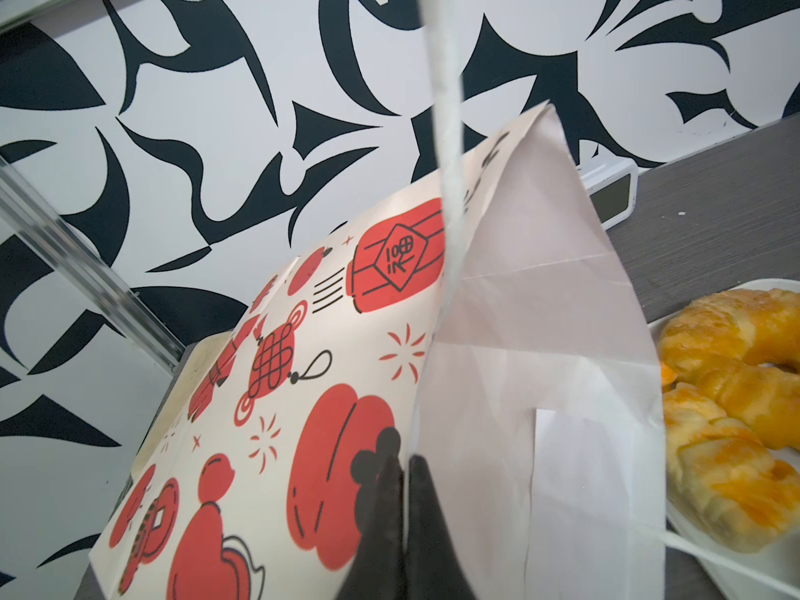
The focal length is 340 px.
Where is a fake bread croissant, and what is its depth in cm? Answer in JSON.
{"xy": [740, 492], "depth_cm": 18.4}
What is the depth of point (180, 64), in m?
0.37
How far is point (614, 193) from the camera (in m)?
0.41
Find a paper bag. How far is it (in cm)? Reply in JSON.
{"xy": [240, 517], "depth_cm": 12.5}
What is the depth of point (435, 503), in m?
0.07
